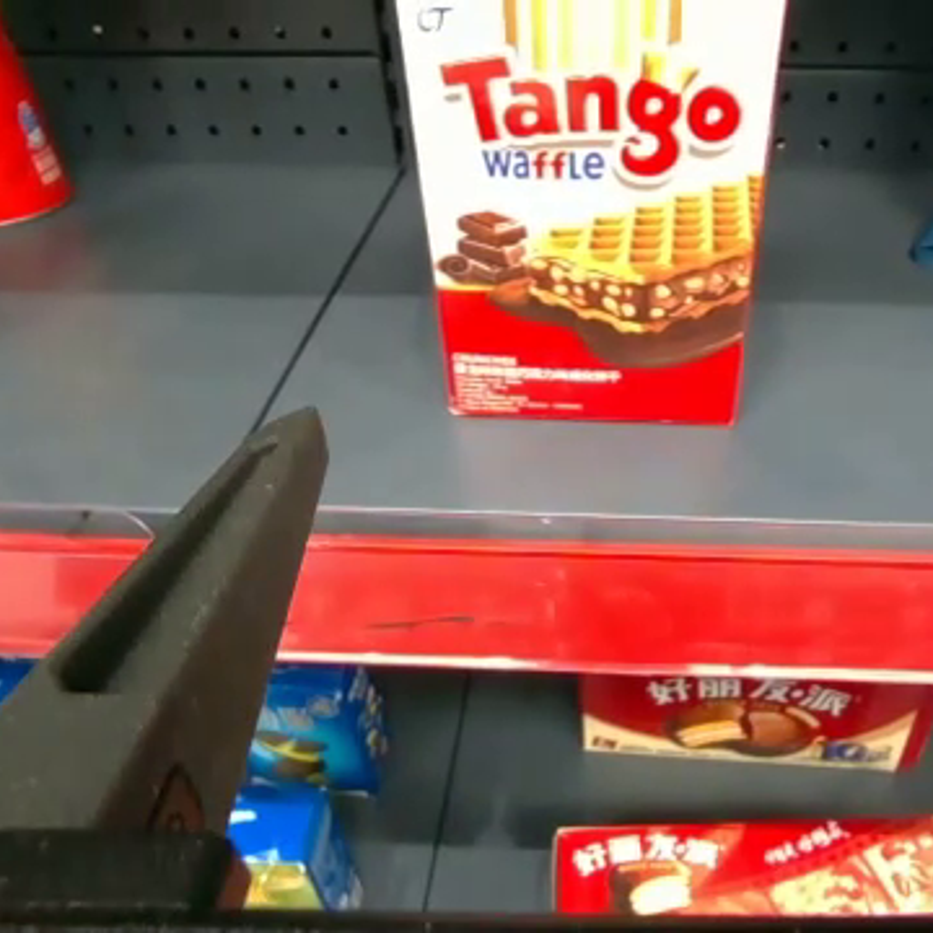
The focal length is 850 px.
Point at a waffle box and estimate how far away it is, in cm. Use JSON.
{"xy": [589, 102], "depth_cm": 24.2}
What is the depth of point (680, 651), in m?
0.268
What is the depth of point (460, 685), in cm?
70.3
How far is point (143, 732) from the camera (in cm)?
7.2
